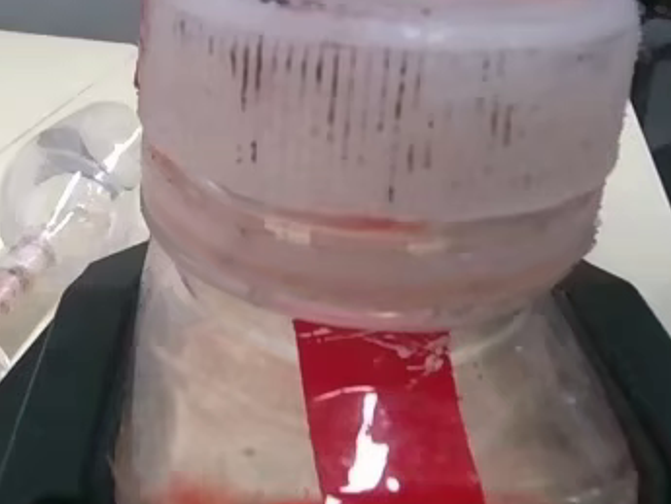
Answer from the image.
How far off is the spot at pixel (x=22, y=308) from whoever took this picture in inches? Round it. Answer in a sentence. The depth is 11 in.
distance from camera to the spot at pixel (x=510, y=180) in inches? Round it. Tell me briefly. About 2 in from the camera.
Does the spot at pixel (x=20, y=411) appear closer to the camera than the spot at pixel (x=4, y=135) in this picture? yes
The spot at pixel (x=18, y=176) vs the spot at pixel (x=458, y=213): is the first one nearer the camera? no
Between the spot at pixel (x=510, y=180) and the spot at pixel (x=4, y=135), how far is it in inches? Round it. Tell me briefly. About 18 in, straight-line.
Estimate the true distance between the spot at pixel (x=18, y=176) and the spot at pixel (x=456, y=421). Measure in inches. Round it. Tell me briefly. Straight line: 11 in.
